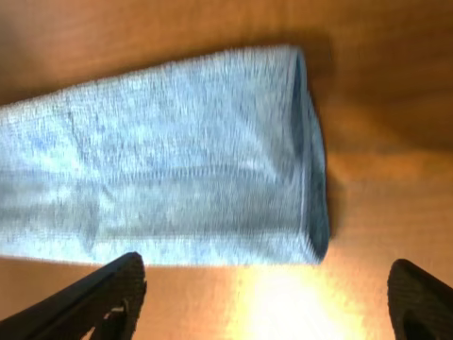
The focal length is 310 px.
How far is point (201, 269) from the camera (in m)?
0.195
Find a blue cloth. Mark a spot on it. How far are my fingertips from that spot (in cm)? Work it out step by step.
Where the fingertips would meet: pixel (264, 281), depth: about 9.5 cm
Blue cloth: pixel (158, 161), depth: about 18.2 cm
Forward = object depth - fingertip depth = 18.2 - 9.5 = 8.7 cm
Right of the fingertips: about -6.3 cm
Down from the fingertips: about -3.9 cm
Straight-line distance = sqrt(forward^2 + right^2 + down^2) = sqrt(8.7^2 + (-6.3)^2 + (-3.9)^2) = 11.4 cm
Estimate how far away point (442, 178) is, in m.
0.143
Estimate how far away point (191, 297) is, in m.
0.199
